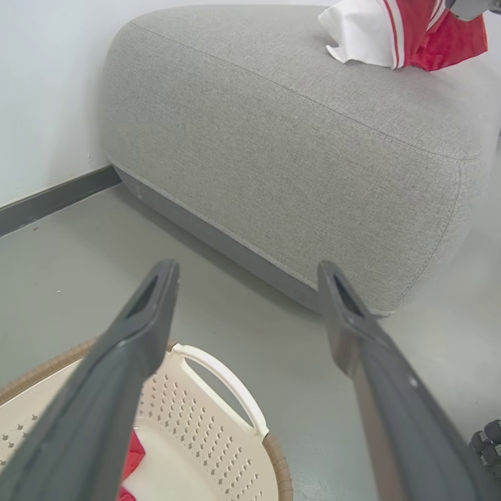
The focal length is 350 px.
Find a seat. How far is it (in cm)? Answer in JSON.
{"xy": [286, 130], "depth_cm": 38.1}
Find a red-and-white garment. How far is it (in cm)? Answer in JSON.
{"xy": [414, 36], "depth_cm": 40.8}
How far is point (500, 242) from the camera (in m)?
0.852
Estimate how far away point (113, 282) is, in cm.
52.5
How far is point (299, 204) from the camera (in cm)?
40.4
